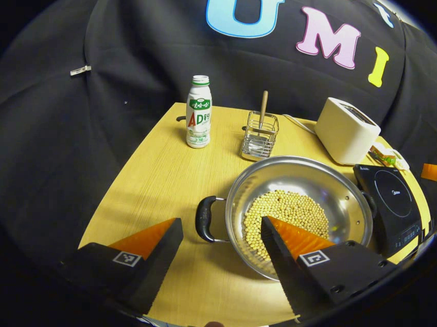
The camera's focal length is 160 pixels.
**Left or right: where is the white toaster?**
Right

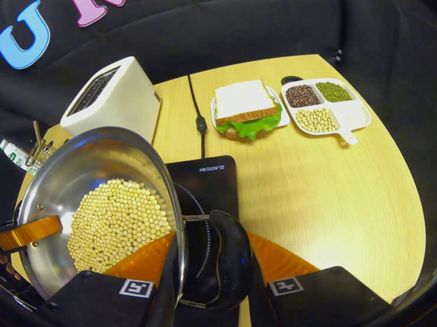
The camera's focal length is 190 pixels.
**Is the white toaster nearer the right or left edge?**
Left

